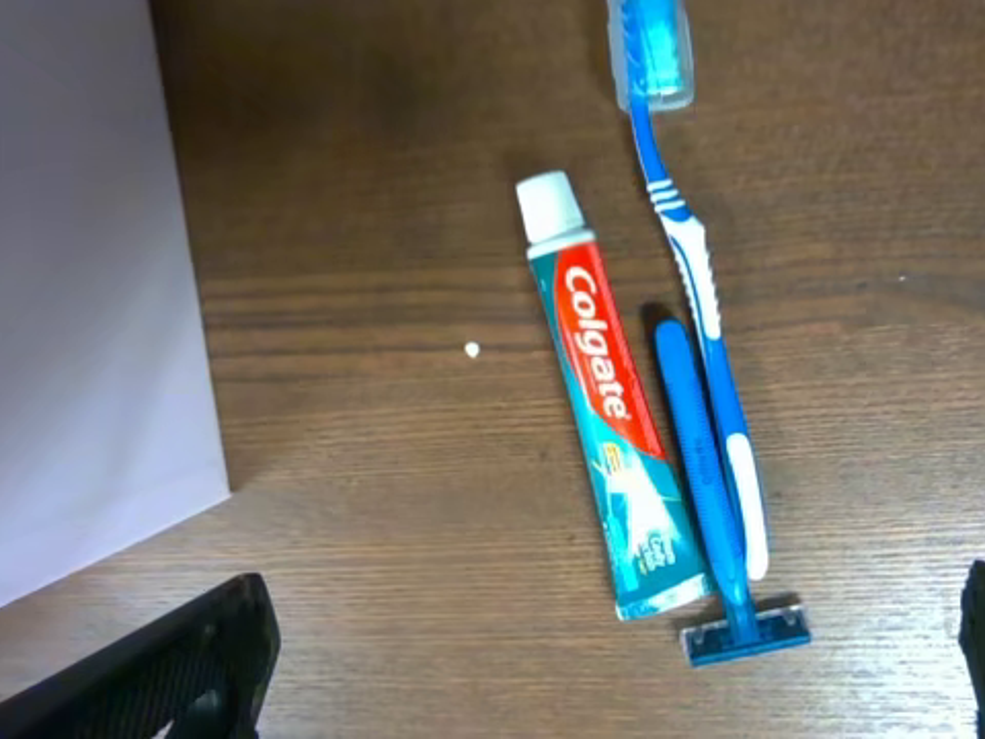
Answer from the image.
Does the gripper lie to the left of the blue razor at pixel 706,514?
Yep.
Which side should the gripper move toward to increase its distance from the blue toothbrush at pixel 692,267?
Left.
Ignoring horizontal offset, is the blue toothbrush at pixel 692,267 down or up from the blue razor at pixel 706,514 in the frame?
Up.
